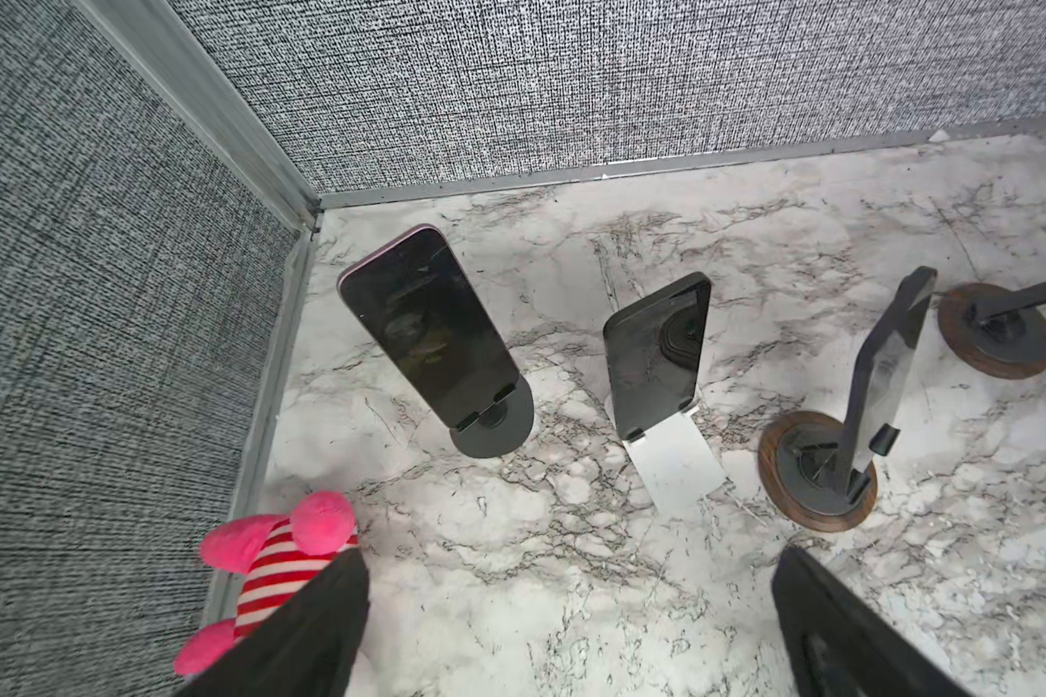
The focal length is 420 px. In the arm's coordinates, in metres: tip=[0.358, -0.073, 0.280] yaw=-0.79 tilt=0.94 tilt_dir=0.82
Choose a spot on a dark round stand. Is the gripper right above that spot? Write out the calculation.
Dark round stand: at (492, 431)
Spot straight below the gripper: (581, 567)
Offset right in the image ≈ -0.080 m
Offset up in the image ≈ 0.106 m
Image right, in the arm's axes = (cos(yaw), sin(yaw)) = (cos(-0.79), sin(-0.79)) = (0.704, -0.710)
Image up, in the arm's axes = (-sin(yaw), cos(yaw)) = (0.710, 0.704)
Move = offset right * image right + offset up * image up = -0.080 * (0.704, -0.710) + 0.106 * (0.710, 0.704) = (0.019, 0.131) m
Goal = tip + move = (0.358, -0.073) + (0.019, 0.131) = (0.377, 0.058) m
Distance to move = sqrt(0.019^2 + 0.131^2) = 0.132 m
Lined up (within 0.02 m)? 0.132 >= 0.02, so no
